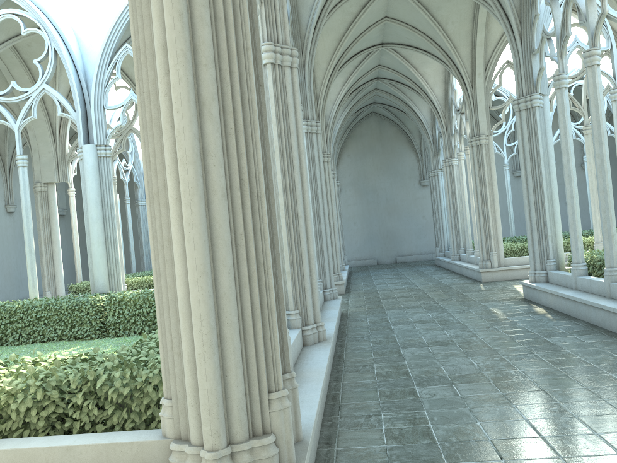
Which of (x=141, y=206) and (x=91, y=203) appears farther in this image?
(x=141, y=206)

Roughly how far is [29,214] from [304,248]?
8053 mm

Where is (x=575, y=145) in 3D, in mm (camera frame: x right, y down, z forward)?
(13274, -4274, 27914)

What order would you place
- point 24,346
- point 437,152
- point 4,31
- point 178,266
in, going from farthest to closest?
point 437,152
point 4,31
point 24,346
point 178,266

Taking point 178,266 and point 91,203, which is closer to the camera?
point 178,266

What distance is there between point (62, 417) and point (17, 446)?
46 cm

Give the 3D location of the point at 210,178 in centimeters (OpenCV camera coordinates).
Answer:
(-53, -29, 304)

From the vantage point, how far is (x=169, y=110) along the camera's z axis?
3.06 metres

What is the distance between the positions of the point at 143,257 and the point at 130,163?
4.12 meters

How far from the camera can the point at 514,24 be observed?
11132 mm

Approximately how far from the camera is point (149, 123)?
10.5 ft

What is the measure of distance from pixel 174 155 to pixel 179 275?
660 mm

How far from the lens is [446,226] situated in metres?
23.7

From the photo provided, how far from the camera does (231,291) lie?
3.06 meters

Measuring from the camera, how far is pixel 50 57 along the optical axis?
1206cm

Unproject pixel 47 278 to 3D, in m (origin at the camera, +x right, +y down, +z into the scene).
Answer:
(-7.83, 1.41, 16.69)

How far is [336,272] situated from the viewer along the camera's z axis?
1612cm

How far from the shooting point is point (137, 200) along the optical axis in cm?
2468

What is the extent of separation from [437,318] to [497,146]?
16.0 m

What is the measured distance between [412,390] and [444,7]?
11859 mm

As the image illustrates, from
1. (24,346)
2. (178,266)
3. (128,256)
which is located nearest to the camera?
(178,266)

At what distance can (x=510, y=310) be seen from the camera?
10.3m

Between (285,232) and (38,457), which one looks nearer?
(38,457)
